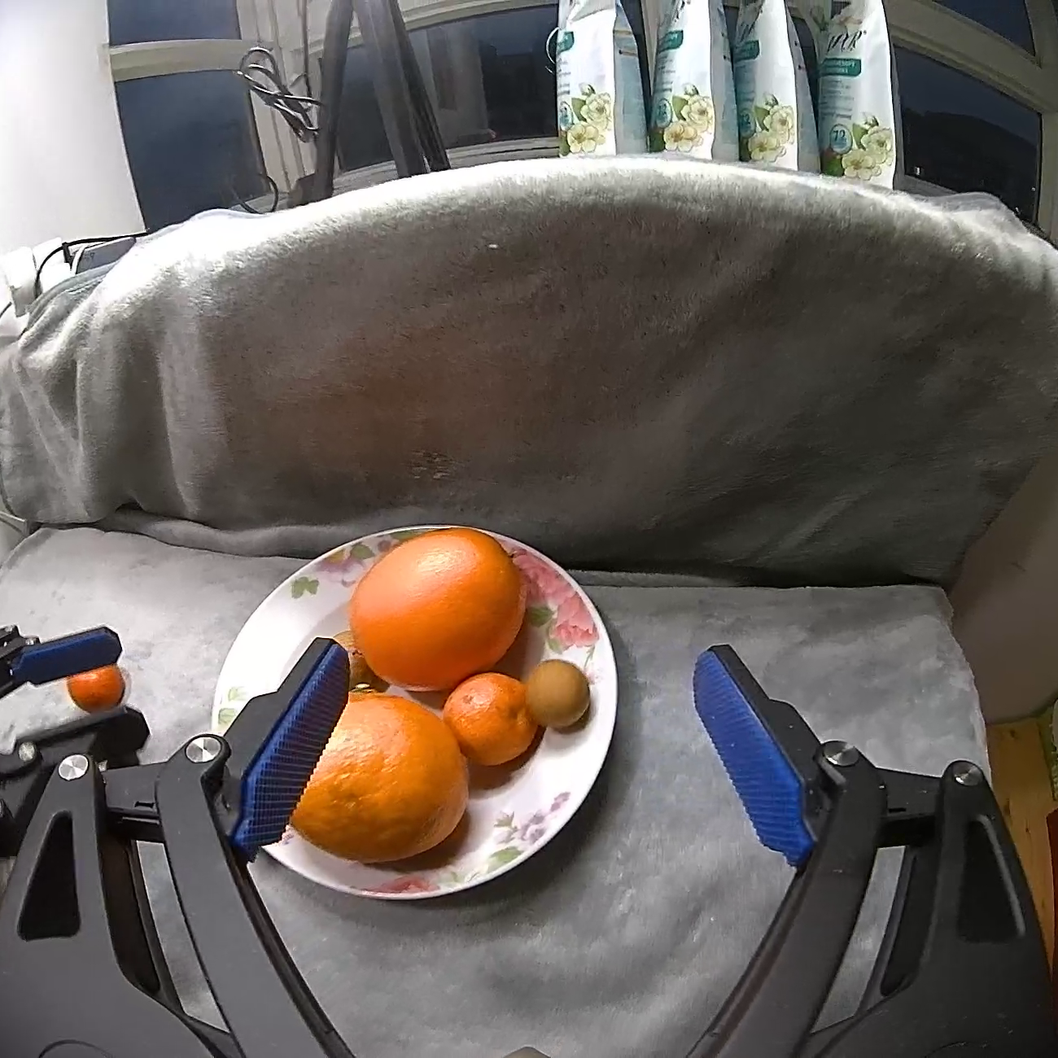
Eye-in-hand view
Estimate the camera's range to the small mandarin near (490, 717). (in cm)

17.1 cm from the camera.

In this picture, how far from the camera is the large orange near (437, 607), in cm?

About 18.1 cm from the camera.

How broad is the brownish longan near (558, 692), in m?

I'd put it at 0.023 m.

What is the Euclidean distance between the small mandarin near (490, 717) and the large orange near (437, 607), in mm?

I get 45 mm.

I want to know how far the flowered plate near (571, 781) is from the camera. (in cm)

15.8 cm from the camera.

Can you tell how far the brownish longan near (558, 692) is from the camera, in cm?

It's 17.0 cm away.

